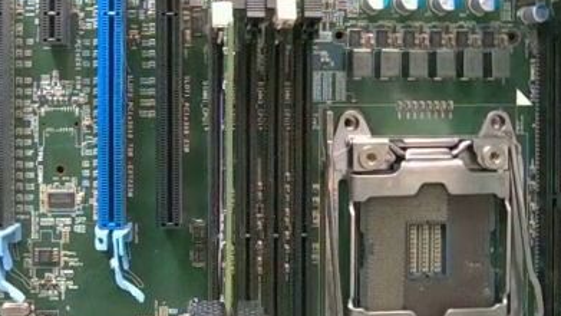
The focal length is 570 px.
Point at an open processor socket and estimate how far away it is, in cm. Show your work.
Position in the image: (429, 246)
Edges: (326, 246), (529, 248)
Span in the image = sqrt((529 - 326)^2 + (248 - 246)^2) = 203 px
Actual span: about 7.9 cm
Depth = focal length * actual span / span in the image = 570 * 7.9 / 203 = 22.2 cm
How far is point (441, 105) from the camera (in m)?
0.21
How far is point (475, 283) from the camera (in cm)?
21.3
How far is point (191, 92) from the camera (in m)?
0.21
